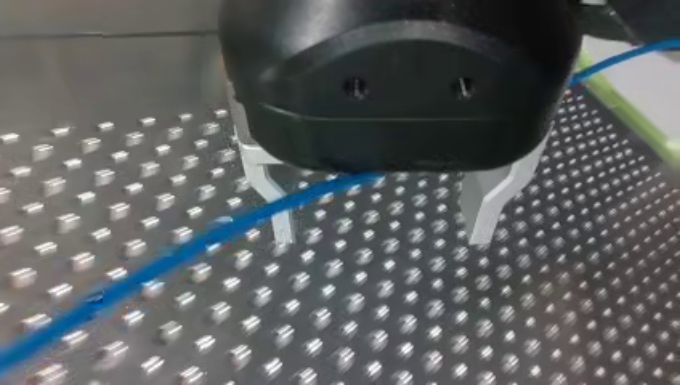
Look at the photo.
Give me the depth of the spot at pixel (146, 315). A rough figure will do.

19 centimeters

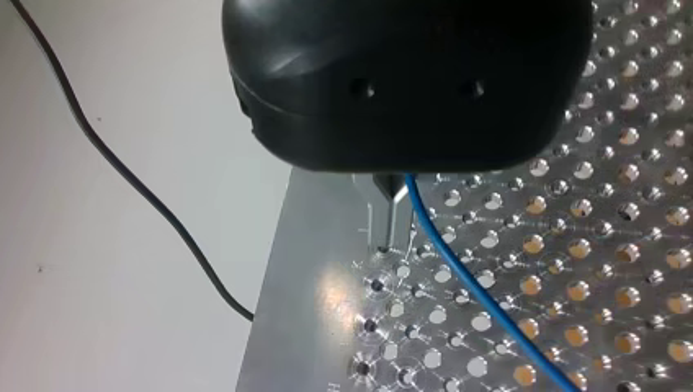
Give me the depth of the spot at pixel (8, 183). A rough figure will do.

34 centimeters

